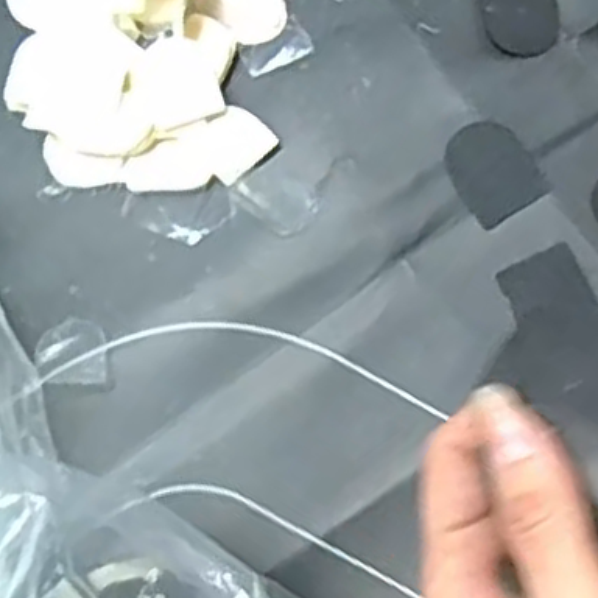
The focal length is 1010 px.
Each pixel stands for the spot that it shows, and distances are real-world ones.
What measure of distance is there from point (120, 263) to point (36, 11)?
0.096 metres

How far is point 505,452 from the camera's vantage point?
0.788 feet

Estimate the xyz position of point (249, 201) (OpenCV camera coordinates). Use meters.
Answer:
(-0.017, -0.034, 0.347)

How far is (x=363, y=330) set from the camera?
0.340 m

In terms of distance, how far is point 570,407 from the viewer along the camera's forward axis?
0.250 metres

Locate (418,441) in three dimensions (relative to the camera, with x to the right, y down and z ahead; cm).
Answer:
(3.9, 4.7, 33.4)

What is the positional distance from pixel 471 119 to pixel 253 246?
3.47 inches

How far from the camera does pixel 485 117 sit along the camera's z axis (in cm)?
34.6

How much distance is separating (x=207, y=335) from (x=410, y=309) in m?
0.068

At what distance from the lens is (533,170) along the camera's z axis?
1.123 ft

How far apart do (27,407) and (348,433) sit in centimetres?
10.3

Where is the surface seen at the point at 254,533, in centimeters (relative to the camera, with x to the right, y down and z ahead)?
(-1.4, 7.4, 32.9)

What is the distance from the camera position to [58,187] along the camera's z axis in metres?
0.358

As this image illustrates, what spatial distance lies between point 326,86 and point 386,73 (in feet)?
0.072

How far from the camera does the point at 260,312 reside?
0.344m

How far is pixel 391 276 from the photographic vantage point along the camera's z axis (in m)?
0.342

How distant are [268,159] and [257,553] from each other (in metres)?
0.130

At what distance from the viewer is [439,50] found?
0.352 m
